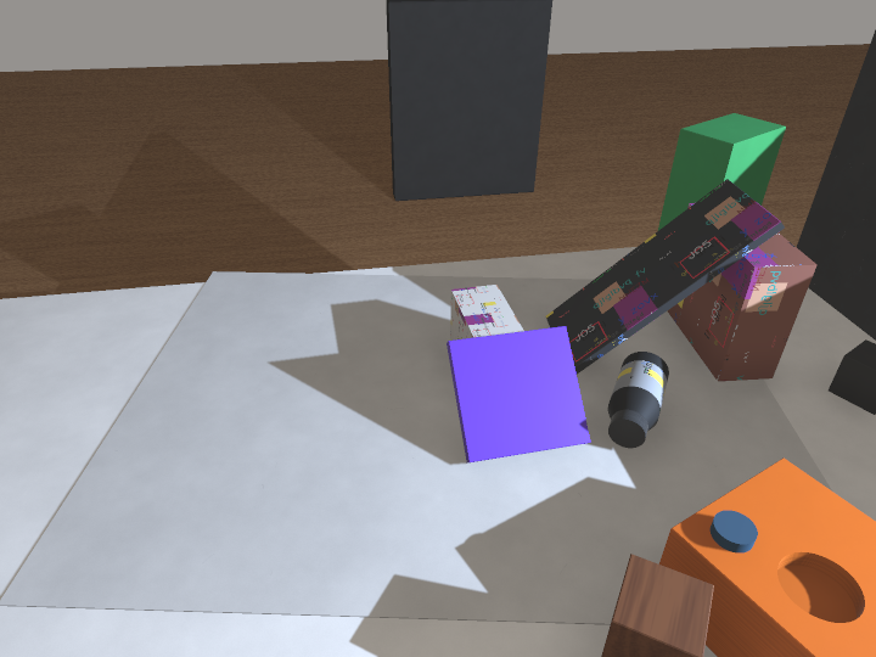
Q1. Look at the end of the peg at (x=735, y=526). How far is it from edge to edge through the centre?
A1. roughly 0.025 m

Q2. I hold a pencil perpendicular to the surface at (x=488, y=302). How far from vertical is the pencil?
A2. roughly 0°

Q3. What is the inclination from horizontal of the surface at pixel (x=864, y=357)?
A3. roughly 1°

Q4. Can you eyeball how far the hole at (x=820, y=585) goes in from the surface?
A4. roughly 0.013 m

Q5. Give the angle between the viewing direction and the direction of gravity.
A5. roughly 55°

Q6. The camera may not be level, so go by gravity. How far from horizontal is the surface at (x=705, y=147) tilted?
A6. roughly 90°

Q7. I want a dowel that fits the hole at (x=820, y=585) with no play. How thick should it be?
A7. roughly 0.044 m

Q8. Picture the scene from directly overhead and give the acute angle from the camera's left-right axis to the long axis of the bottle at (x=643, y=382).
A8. roughly 66°

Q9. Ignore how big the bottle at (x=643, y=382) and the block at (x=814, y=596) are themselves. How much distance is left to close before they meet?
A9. roughly 0.089 m

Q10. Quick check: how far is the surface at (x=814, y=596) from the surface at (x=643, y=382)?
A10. roughly 0.209 m

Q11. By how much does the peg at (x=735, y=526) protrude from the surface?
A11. roughly 0.008 m

